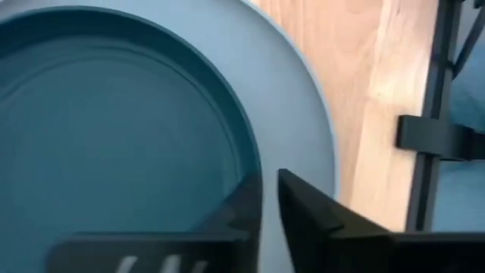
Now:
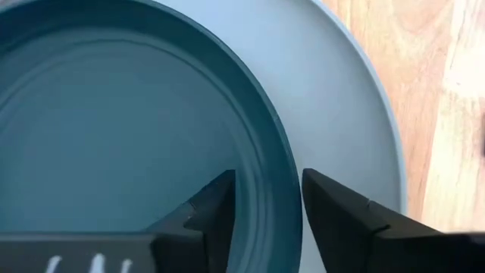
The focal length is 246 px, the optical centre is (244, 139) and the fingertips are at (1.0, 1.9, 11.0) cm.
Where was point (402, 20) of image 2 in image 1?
[340, 43]
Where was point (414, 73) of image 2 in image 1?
[348, 83]
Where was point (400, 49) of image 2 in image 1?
[338, 65]
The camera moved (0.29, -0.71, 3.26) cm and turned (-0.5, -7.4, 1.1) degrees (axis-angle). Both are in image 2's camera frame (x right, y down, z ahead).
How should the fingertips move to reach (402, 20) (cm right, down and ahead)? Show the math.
In image 1: (340, 43)
Lens distortion: small
Without the rotation = (340, 43) rotated by (0.5, 7.4, -1.1) degrees = (377, 32)
Parallax in x = 377 - 402 = -25 px
Pixels from centre = 377 - 244 = 133 px
Depth = (focal length * move right - pixels from centre * move ahead) / parallax = (246 * 0.29 - 133 * 3.26) / (-25) = (71.34 - 433.58) / (-25) = -362.24 / (-25) = 14.5 cm
Right of the camera = (x - centre x) * depth / focal length = (402 - 244) * 14.5 / 246 = 9.3 cm
Down from the camera = (y - centre y) * depth / focal length = (20 - 139) * 14.5 / 246 = -7.0 cm
From the fingertips = (right, down, depth) - fingertips = (9.3, -7.0, 14.5) - (1.0, 1.9, 11.0) = (8.3, -8.9, 3.5) cm
Between the fingers? no
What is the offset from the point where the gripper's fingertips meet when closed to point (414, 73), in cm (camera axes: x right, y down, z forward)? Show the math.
In image 1: (348, 83)
Lens distortion: small
Without the rotation = (348, 83) rotated by (0.5, 7.4, -1.1) degrees = (387, 74)
Parallax in x = 387 - 414 = -27 px
Pixels from centre = 387 - 244 = 143 px
Depth = (focal length * move right - pixels from centre * move ahead) / parallax = (246 * 0.29 - 143 * 3.26) / (-27) = (71.34 - 466.18) / (-27) = -394.84 / (-27) = 14.6 cm
Right of the camera = (x - centre x) * depth / focal length = (414 - 244) * 14.6 / 246 = 10.1 cm
Down from the camera = (y - centre y) * depth / focal length = (73 - 139) * 14.6 / 246 = -3.9 cm
From the fingertips = (right, down, depth) - fingertips = (10.1, -3.9, 14.6) - (1.0, 1.9, 11.0) = (9.1, -5.8, 3.6) cm
Between the fingers? no
